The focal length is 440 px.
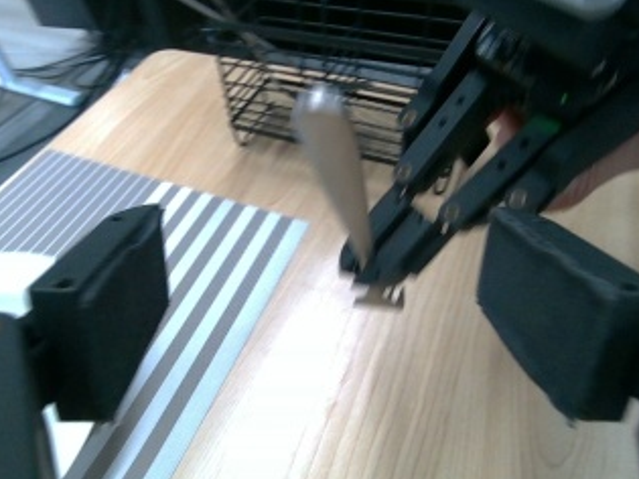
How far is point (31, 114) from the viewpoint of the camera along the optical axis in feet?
5.297

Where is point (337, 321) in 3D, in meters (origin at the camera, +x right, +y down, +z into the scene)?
(0.012, 0.057, 0.309)

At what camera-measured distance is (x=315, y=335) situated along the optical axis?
11.88 inches

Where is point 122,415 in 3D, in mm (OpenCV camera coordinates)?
(-125, 111, 272)

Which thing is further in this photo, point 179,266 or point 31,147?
point 31,147

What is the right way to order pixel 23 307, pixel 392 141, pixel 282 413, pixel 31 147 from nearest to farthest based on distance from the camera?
pixel 282 413 < pixel 23 307 < pixel 392 141 < pixel 31 147

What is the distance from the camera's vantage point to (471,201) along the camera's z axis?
0.539 feet

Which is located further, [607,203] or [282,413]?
[607,203]

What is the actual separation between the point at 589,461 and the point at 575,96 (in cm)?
20.8

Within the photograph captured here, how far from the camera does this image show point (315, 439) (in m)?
0.260

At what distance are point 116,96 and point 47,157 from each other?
11.2 centimetres

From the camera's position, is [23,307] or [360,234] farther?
[23,307]

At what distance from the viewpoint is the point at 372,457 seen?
0.832ft

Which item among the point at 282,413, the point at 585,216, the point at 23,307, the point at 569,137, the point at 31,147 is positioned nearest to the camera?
the point at 569,137

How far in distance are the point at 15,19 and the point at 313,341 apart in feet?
8.845

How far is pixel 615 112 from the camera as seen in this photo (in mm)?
143

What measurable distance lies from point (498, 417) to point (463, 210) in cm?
16.2

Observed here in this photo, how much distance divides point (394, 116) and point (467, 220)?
0.973 feet

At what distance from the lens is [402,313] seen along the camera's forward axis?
0.311 metres

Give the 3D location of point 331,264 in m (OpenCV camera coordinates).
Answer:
(0.009, 0.019, 0.338)

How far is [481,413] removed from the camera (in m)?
0.267

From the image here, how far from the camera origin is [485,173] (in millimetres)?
163

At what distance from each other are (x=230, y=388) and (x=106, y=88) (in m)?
1.745
